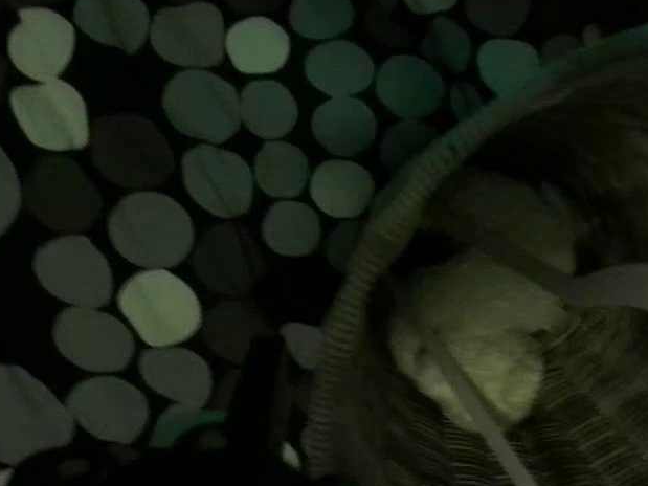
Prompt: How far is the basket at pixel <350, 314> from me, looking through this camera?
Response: 25 centimetres

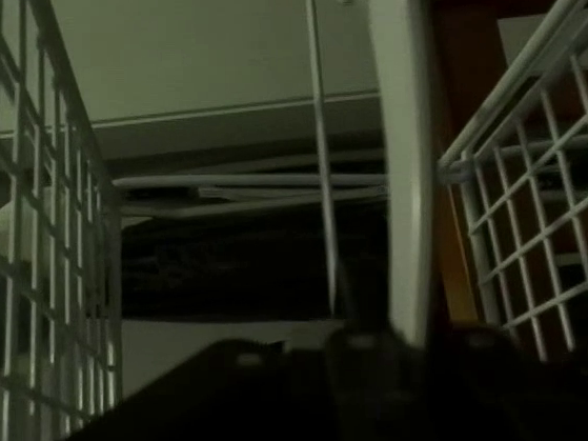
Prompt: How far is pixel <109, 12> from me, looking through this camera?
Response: 148 centimetres

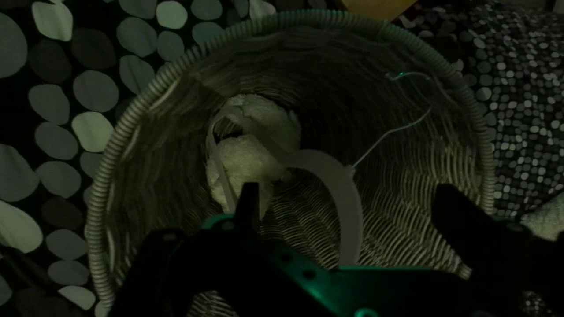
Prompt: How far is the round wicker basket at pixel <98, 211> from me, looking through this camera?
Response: 19 centimetres

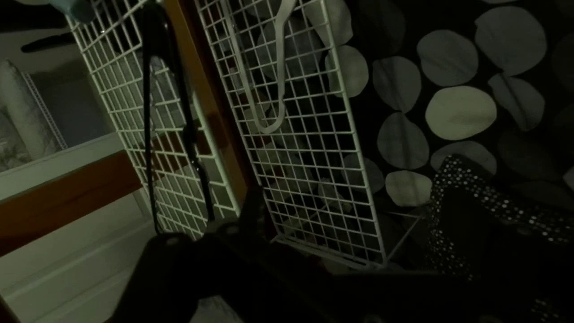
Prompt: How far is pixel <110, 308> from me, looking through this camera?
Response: 134 centimetres

